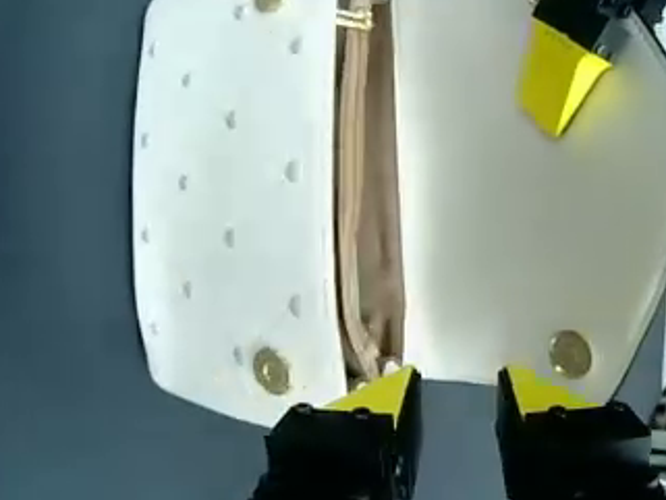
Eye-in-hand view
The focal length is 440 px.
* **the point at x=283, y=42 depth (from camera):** 16 cm
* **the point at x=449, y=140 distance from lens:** 17 cm
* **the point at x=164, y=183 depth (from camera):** 20 cm
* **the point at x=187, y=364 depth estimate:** 20 cm
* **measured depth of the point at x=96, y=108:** 20 cm
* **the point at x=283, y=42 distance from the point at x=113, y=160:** 12 cm
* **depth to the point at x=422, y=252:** 19 cm
